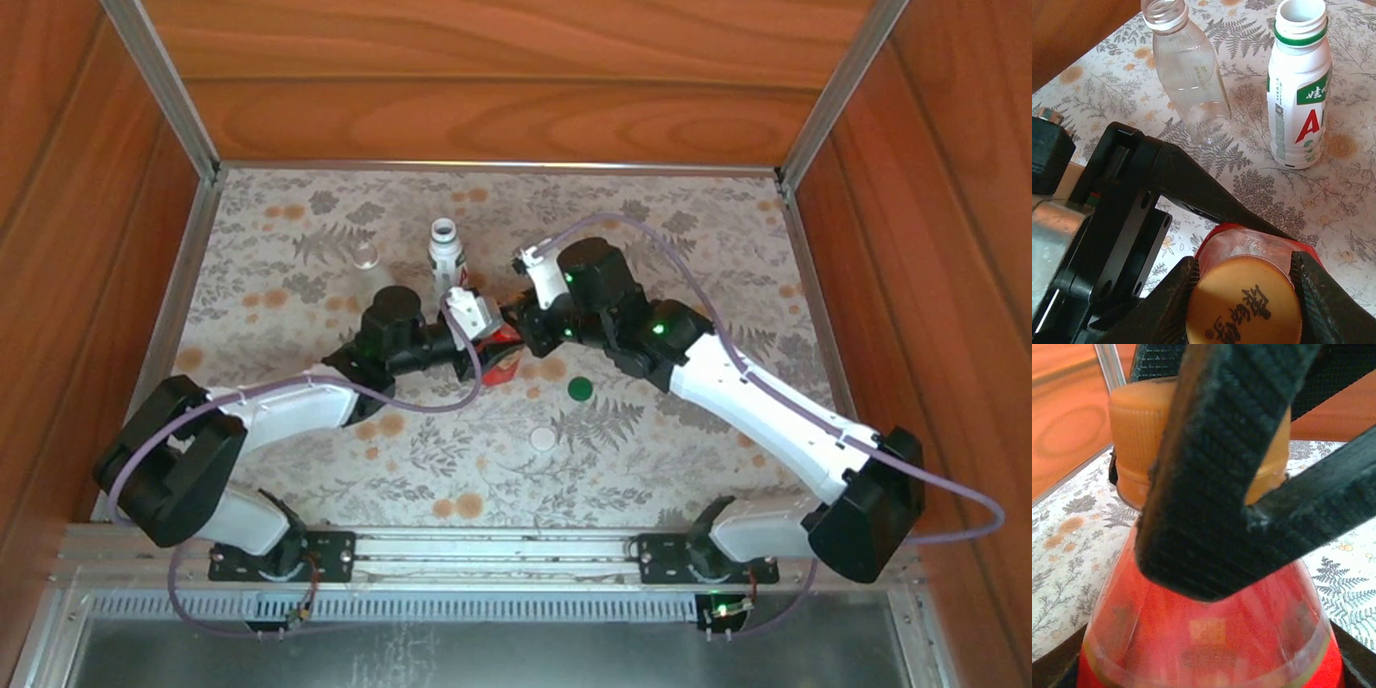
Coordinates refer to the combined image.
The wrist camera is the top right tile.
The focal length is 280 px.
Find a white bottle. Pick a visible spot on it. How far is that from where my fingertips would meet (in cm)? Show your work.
Where the fingertips would meet: at (1243, 268), depth ≈ 9.6 cm
White bottle: at (1296, 100), depth ≈ 24.7 cm
Forward = object depth - fingertip depth = 24.7 - 9.6 = 15.1 cm
Right of the fingertips ≈ 5.0 cm
Down from the fingertips ≈ -9.8 cm
Straight-line distance = sqrt(forward^2 + right^2 + down^2) = sqrt(15.1^2 + 5.0^2 + (-9.8)^2) = 18.7 cm
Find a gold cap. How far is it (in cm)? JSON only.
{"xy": [1245, 307], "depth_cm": 7.0}
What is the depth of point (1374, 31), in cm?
44.8
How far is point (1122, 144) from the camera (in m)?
0.125
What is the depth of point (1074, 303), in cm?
11.3
